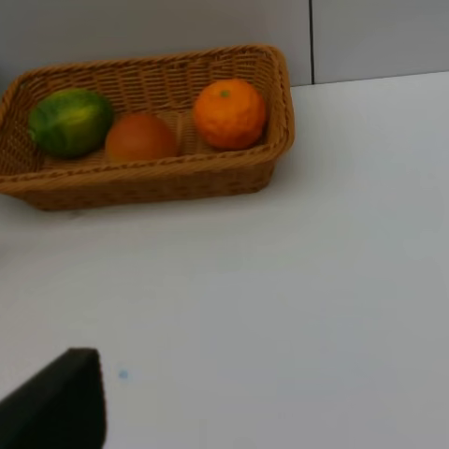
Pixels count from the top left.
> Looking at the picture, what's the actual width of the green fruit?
3.3 inches
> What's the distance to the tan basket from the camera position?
25.9 inches
